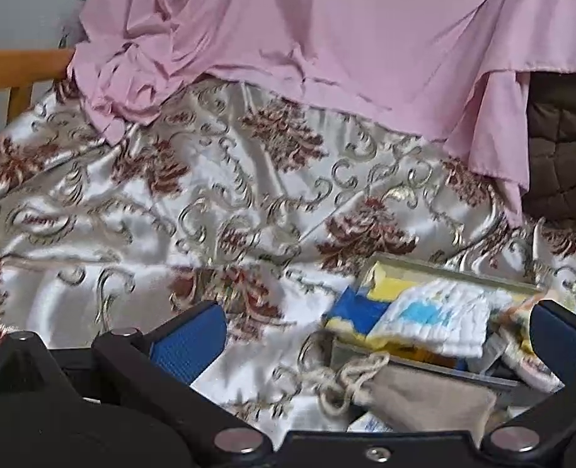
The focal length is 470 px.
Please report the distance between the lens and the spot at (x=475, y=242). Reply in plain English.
In this image, the depth of the spot at (x=475, y=242) is roughly 78.2 cm.
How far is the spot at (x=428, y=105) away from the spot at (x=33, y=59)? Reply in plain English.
The distance separating the spot at (x=428, y=105) and the spot at (x=33, y=59) is roughly 91.2 cm.
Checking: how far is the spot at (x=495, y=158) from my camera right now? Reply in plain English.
From where the picture was taken, the spot at (x=495, y=158) is about 89.5 cm away.
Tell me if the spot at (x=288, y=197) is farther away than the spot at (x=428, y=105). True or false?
False.
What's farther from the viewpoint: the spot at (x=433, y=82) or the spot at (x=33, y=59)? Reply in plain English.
From the camera's viewpoint, the farther of the spot at (x=433, y=82) and the spot at (x=33, y=59) is the spot at (x=433, y=82).
